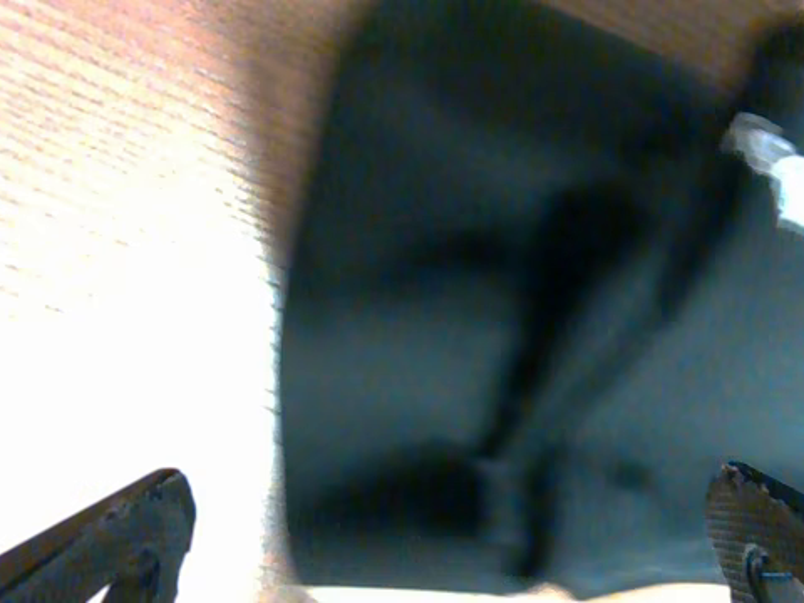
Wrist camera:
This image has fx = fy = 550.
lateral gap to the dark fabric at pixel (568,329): Right 3.7 cm.
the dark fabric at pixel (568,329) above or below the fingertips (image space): Above.
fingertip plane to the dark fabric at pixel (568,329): 8.0 cm.
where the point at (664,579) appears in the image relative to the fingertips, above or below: Below.
